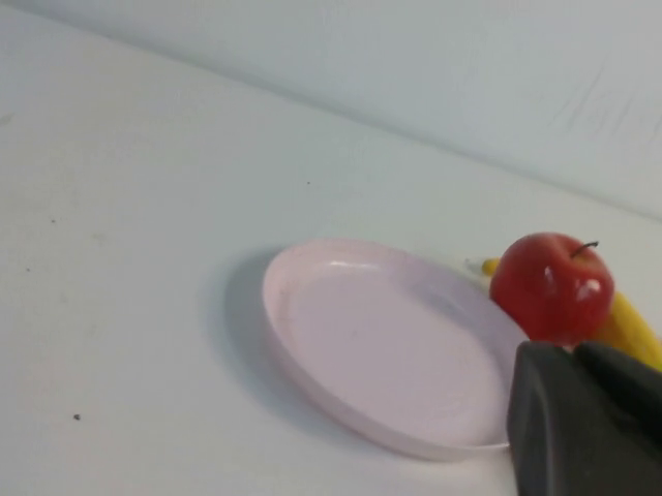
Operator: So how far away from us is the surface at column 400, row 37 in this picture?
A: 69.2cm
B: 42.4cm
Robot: A: 69.2cm
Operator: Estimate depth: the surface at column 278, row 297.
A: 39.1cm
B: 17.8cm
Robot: A: 39.1cm
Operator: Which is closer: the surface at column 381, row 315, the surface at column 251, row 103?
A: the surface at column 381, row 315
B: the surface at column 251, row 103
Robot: A: the surface at column 381, row 315
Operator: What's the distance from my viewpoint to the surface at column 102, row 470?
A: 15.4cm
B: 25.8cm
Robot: B: 25.8cm
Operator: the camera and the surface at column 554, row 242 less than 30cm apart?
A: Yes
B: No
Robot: B: No
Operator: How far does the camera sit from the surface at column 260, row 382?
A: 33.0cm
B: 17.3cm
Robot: A: 33.0cm
